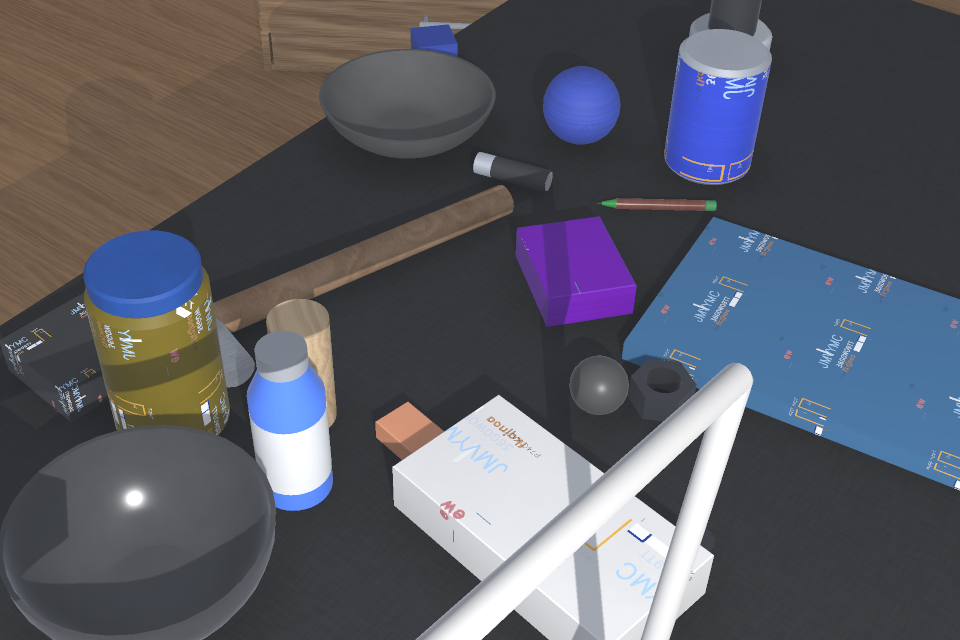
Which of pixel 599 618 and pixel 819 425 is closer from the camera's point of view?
pixel 599 618

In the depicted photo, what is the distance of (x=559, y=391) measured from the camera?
2.819 feet

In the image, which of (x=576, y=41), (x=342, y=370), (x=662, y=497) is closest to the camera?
(x=662, y=497)

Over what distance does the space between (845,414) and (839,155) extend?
338 millimetres

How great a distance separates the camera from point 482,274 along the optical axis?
0.952 metres

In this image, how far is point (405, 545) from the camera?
75.7 cm

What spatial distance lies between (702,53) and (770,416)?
1.034 feet

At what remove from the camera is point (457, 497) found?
0.737m

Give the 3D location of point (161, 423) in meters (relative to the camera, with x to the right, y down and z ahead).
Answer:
(-0.200, 0.065, 0.778)

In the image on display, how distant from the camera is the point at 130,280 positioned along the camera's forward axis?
0.728 meters

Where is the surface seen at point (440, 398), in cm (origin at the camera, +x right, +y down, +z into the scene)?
(-2.7, 5.4, 85.2)

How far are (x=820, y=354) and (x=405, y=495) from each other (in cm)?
31.5

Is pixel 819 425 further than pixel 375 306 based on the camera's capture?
No

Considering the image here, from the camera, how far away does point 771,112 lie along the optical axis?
113.3 cm

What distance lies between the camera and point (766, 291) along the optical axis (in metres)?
0.918

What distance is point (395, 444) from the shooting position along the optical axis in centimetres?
80.5

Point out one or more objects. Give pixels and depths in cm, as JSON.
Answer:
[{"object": "jar", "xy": [156, 332], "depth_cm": 72.9}, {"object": "can", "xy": [716, 105], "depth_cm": 99.0}]

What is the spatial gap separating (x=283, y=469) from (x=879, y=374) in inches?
16.20
